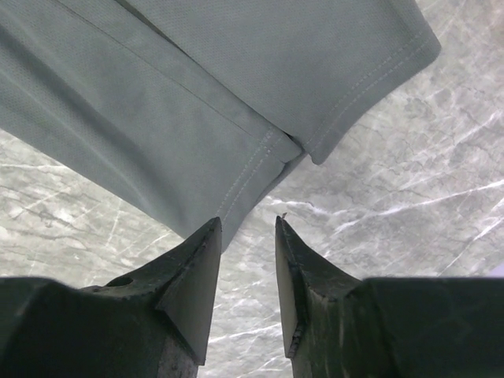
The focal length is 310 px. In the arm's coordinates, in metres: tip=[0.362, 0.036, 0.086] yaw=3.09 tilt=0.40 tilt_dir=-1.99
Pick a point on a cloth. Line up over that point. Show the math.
Cloth: at (186, 104)
Going straight down, the gripper lands at: (235, 162)
Offset right in the image ≈ -0.029 m
Offset up in the image ≈ 0.042 m
Image right, in the arm's axes = (cos(yaw), sin(yaw)) = (cos(3.09), sin(3.09)) = (-0.999, 0.052)
Image up, in the arm's axes = (-sin(yaw), cos(yaw)) = (-0.052, -0.999)
Move = offset right × image right + offset up × image up = -0.029 × (-0.999, 0.052) + 0.042 × (-0.052, -0.999) = (0.027, -0.043) m
Goal = tip + move = (0.362, 0.036) + (0.027, -0.043) = (0.389, -0.007) m
Length of the move = √(0.027² + (-0.043)²) = 0.051 m
Lined up already (within 0.02 m)? 0.051 ≥ 0.02, so no
